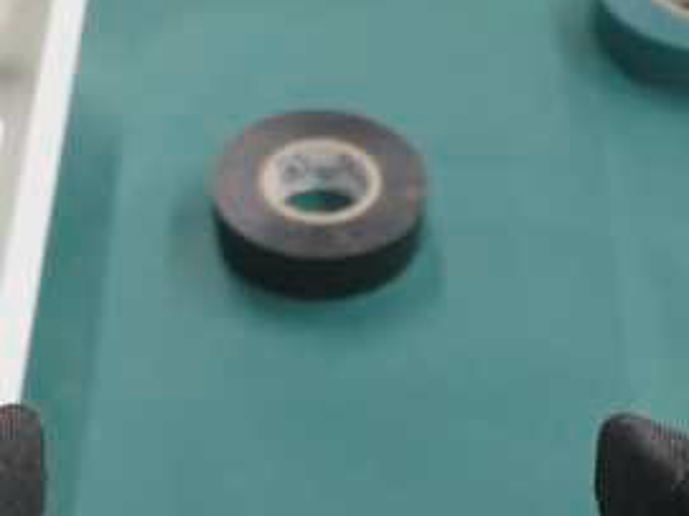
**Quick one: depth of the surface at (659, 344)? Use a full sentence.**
Seen from the camera, the surface at (659, 344) lies at a depth of 484mm.

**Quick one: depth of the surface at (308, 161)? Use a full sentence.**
Seen from the camera, the surface at (308, 161) lies at a depth of 517mm.

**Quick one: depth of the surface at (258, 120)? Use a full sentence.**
Seen from the camera, the surface at (258, 120) lies at a depth of 547mm.

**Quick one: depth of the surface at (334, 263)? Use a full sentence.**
Seen from the camera, the surface at (334, 263) lies at a depth of 480mm.

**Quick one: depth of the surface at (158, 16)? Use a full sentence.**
Seen from the camera, the surface at (158, 16) lies at a depth of 584mm.

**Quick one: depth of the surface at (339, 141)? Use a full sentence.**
Seen from the camera, the surface at (339, 141) lies at a depth of 517mm.

